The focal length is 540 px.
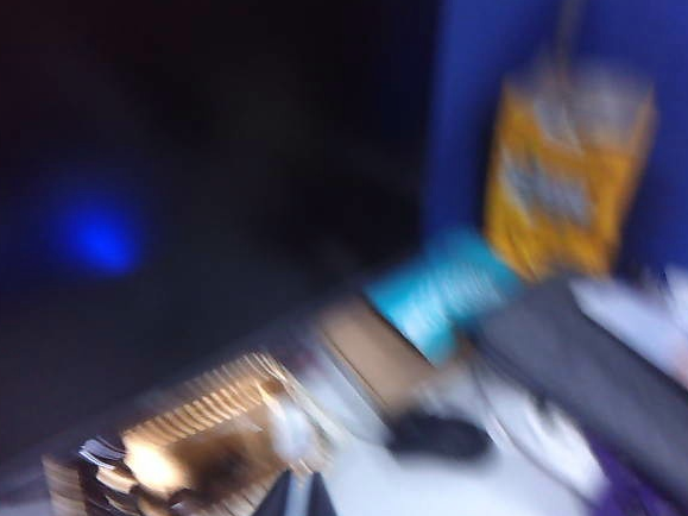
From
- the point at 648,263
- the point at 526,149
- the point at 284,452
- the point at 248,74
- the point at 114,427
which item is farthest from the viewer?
the point at 648,263

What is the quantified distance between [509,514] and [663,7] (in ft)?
2.09

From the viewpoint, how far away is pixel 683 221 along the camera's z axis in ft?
2.50

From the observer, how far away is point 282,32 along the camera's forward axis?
36.8cm

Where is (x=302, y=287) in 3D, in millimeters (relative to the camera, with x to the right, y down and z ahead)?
(-40, 28, 517)

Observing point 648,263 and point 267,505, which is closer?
point 267,505

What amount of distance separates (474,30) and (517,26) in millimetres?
86

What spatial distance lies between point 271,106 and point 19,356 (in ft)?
0.81

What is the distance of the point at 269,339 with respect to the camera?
52.8cm

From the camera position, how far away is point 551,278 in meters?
0.71

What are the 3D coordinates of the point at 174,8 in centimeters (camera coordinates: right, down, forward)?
(-9.9, -14.6, 32.1)

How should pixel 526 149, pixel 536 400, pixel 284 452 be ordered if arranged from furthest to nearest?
pixel 526 149 → pixel 536 400 → pixel 284 452

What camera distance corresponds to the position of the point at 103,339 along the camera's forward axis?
1.350 feet

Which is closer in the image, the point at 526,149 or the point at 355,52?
the point at 355,52

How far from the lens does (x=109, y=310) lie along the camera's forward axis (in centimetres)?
40.1

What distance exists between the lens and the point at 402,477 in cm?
60.9

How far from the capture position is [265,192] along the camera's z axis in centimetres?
42.9

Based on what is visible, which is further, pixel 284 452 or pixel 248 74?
pixel 284 452

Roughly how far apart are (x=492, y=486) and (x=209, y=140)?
1.573 ft

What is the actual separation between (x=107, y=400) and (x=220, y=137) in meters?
0.24

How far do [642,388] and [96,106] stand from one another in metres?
0.59

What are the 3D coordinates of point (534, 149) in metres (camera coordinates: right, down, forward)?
(0.266, -0.152, 0.755)

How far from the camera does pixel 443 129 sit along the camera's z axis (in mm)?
745
